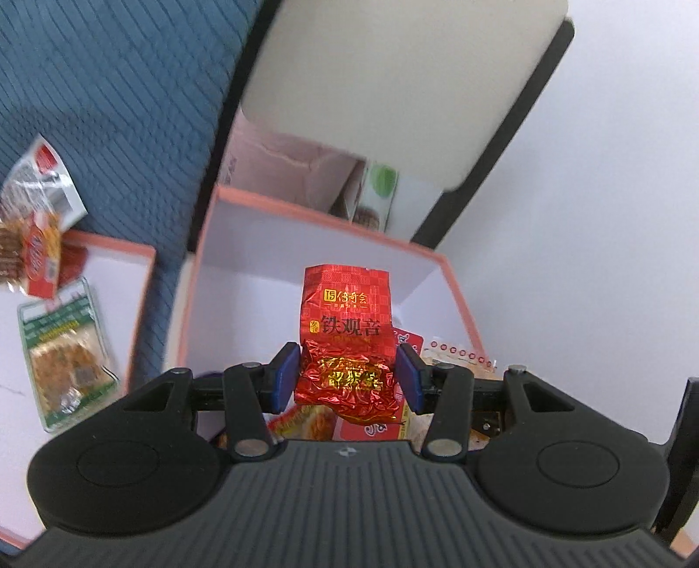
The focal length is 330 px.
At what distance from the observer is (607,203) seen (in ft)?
1.23

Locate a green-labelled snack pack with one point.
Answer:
(66, 354)

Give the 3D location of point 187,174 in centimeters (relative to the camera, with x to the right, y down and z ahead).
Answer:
(-14.9, -10.4, 26.9)

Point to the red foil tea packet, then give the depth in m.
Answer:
(345, 341), 0.154 m

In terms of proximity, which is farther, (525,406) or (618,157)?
(618,157)

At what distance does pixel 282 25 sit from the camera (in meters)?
0.22

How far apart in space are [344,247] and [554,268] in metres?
0.34

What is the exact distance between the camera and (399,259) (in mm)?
400

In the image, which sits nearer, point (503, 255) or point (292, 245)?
point (292, 245)

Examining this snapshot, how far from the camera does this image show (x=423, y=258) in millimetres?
408

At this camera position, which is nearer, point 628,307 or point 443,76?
point 443,76

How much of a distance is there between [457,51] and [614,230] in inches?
12.94

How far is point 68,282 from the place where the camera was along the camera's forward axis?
9.90 inches

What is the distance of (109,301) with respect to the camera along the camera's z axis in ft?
0.89

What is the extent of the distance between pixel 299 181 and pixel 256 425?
92.9 cm

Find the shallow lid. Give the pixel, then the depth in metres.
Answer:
(131, 271), 0.303 metres

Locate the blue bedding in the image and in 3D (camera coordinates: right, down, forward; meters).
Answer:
[109,109], at (-0.212, -0.157, 0.203)

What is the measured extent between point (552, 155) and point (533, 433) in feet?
1.87

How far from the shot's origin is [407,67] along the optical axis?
0.916ft

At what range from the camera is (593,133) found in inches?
15.16

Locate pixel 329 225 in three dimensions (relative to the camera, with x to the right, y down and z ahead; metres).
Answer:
(-0.021, -0.063, 0.337)
